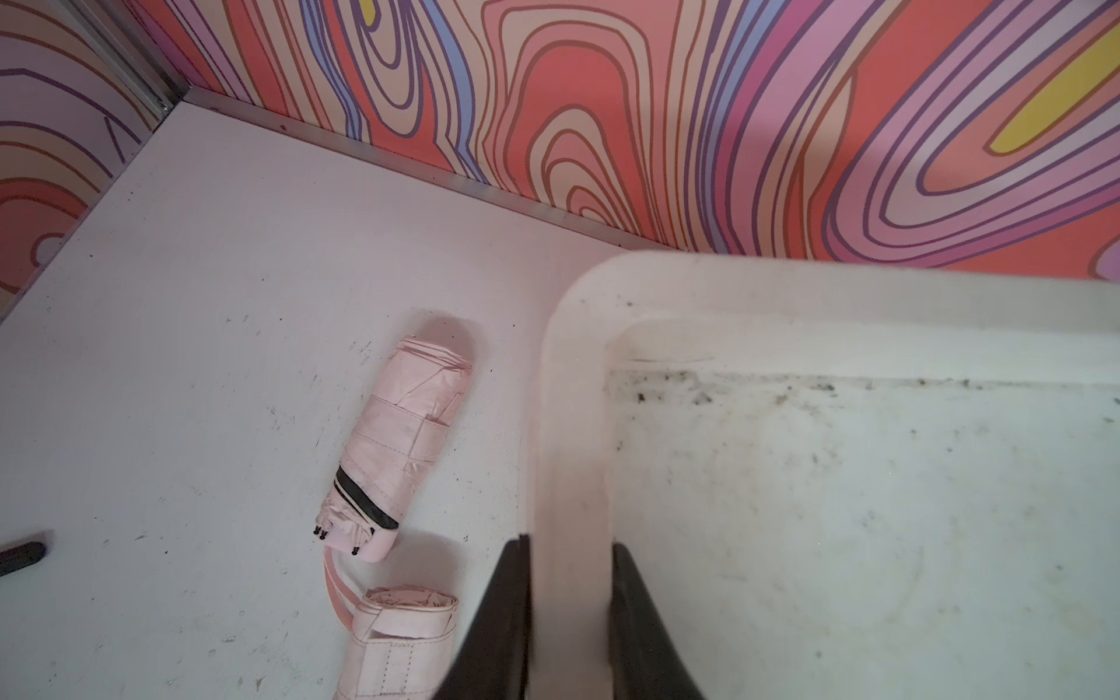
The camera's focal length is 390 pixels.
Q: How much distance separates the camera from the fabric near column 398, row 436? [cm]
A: That's 29.4 centimeters.
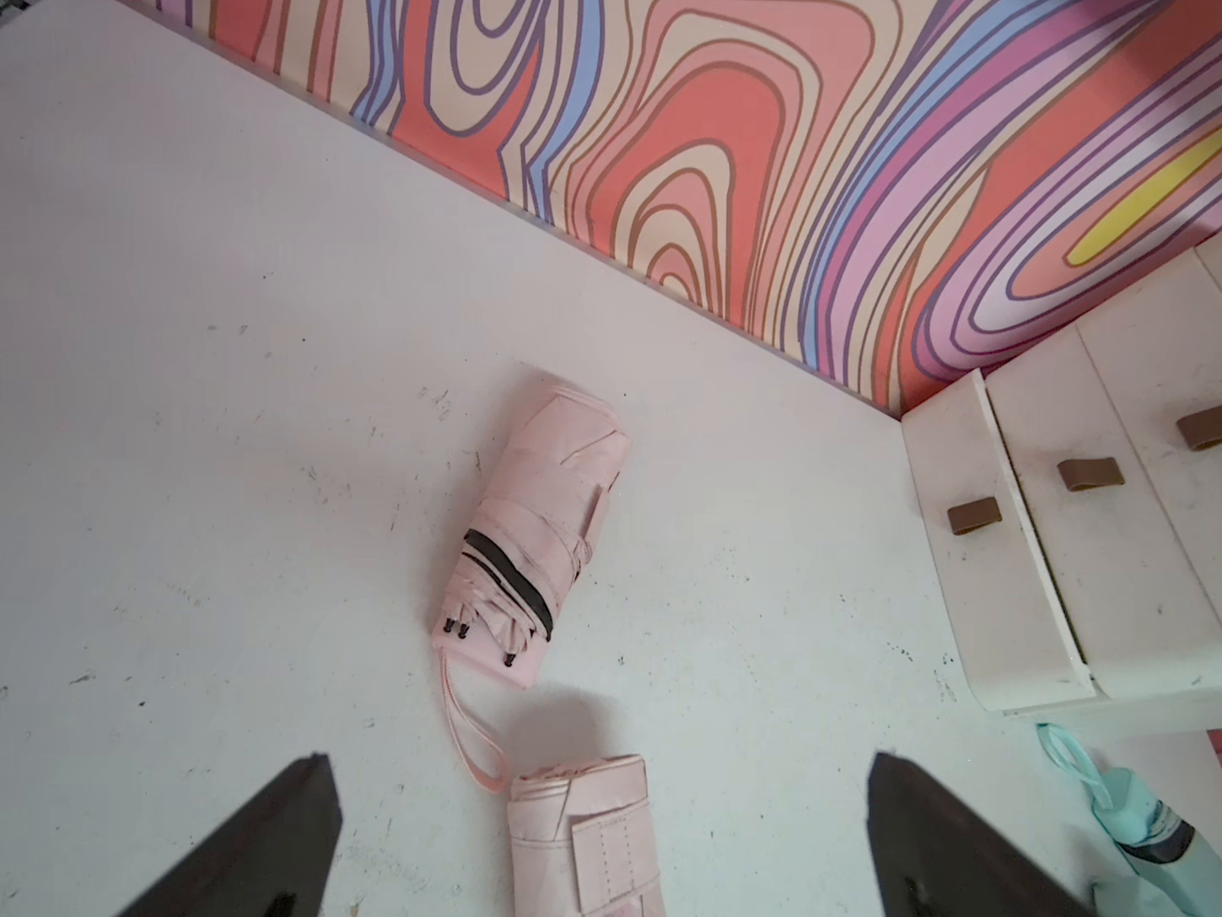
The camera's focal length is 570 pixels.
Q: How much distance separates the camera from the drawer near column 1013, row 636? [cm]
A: That's 42.6 centimeters.
